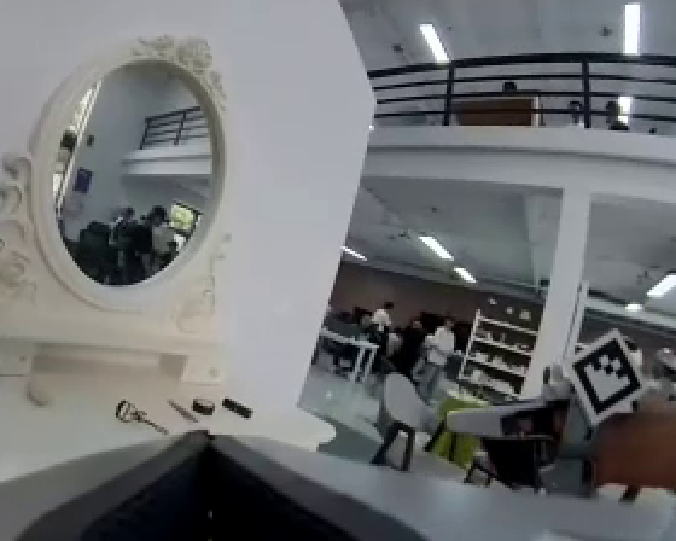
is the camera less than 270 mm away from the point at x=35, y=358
no
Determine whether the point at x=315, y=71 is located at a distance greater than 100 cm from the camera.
yes
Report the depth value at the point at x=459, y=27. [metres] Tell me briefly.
In camera coordinates, the point at x=459, y=27 has a depth of 4.946 m.
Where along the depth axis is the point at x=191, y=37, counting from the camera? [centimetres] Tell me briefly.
The point at x=191, y=37 appears at a camera distance of 77.2 cm.
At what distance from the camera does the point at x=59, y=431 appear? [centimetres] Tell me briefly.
Relative to the camera, the point at x=59, y=431 sits at a depth of 41.3 cm.
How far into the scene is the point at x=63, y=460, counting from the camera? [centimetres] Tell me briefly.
In camera coordinates, the point at x=63, y=460 has a depth of 36.5 cm.
